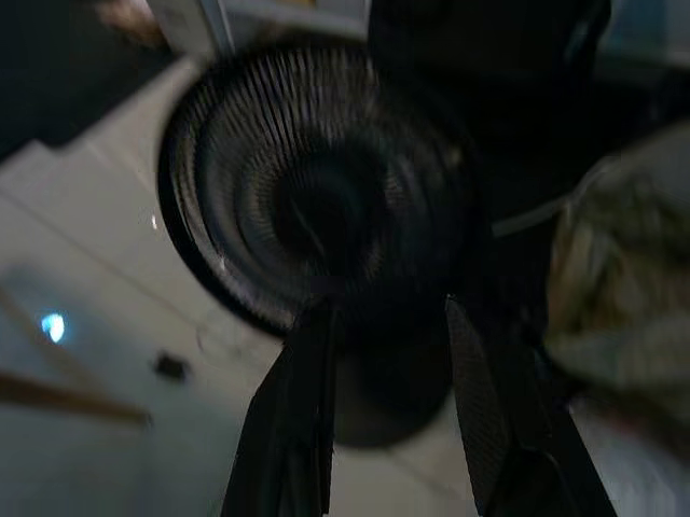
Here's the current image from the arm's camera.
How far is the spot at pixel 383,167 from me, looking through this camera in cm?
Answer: 41.0
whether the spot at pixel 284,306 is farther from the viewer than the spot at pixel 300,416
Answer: yes
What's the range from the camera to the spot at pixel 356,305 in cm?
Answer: 47.5
